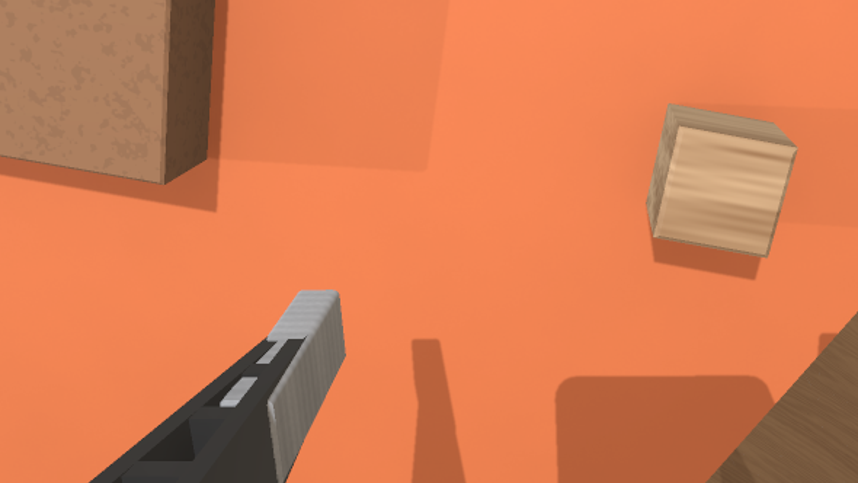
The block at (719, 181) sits 2.0 in from the gripper's fingertips.
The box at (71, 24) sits 5.7 in from the gripper's fingertips.
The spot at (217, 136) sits 5.1 in from the gripper's fingertips.
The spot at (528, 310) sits 3.2 in from the gripper's fingertips.
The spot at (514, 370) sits 3.6 in from the gripper's fingertips.
